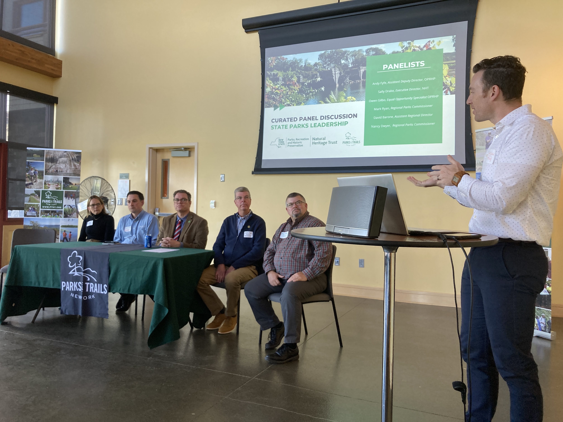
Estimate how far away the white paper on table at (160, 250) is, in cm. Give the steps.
Opposite edges: (143, 250), (178, 250)
Real span ~ 28.1 cm
Span in the image = 178 - 143 = 35 px
Focal length ~ 410 px
Depth = focal length * real span / span in the image = 410 * 28.1 / 35 = 329.2 cm
